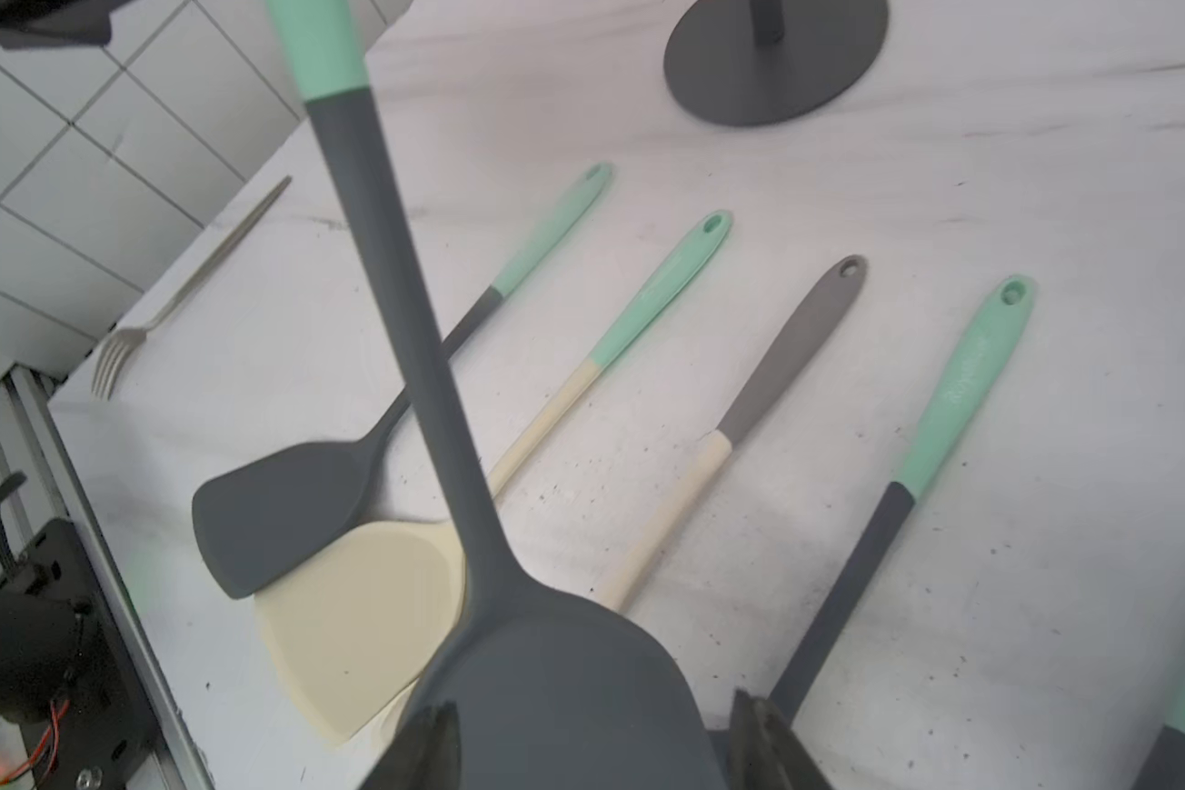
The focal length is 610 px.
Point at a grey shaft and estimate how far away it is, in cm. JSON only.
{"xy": [827, 302], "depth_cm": 31.0}
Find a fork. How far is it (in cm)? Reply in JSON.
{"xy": [124, 339], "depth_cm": 50.4}
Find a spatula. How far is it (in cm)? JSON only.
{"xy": [288, 503], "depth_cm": 35.1}
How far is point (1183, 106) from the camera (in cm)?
29.1
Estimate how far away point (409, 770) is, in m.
0.078
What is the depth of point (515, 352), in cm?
37.0
